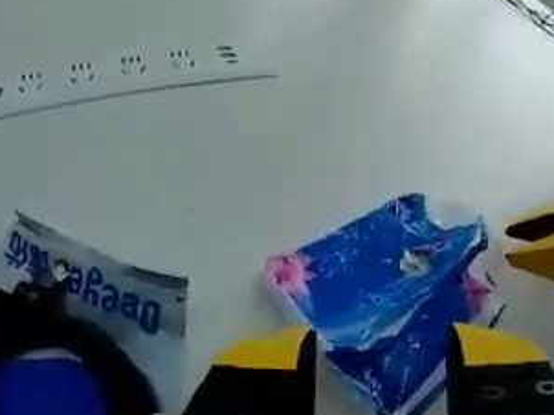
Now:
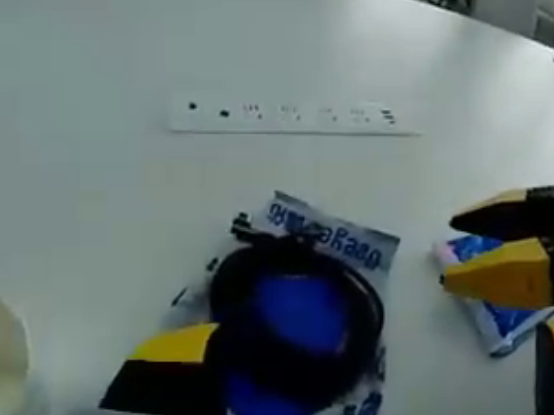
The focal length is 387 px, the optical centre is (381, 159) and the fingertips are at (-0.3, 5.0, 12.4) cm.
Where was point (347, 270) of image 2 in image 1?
[104, 341]
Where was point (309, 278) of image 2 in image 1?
[61, 355]
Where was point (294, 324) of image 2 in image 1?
out of view
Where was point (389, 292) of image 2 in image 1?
[182, 361]
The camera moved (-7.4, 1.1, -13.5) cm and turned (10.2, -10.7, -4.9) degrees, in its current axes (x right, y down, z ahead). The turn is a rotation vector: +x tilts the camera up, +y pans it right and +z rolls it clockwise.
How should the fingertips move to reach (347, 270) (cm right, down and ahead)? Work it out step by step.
Match in image 1: (104, 341)
Lens distortion: too large to triangulate
Depth ≈ 25.5 cm
Right of the camera ≈ -2.3 cm
Down from the camera ≈ 7.6 cm
From the fingertips = (right, down, depth) − fingertips = (-2.3, 7.6, 25.5) − (-0.3, 5.0, 12.4) = (-2.0, 2.6, 13.1) cm
Between the fingers? no
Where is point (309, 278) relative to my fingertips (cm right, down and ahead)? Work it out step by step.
Match in image 1: (61, 355)
Lens distortion: too large to triangulate
Depth ≈ 24.3 cm
Right of the camera ≈ -4.7 cm
Down from the camera ≈ 7.8 cm
From the fingertips = (right, down, depth) − fingertips = (-4.7, 7.8, 24.3) − (-0.3, 5.0, 12.4) = (-4.4, 2.8, 11.9) cm
Between the fingers? no
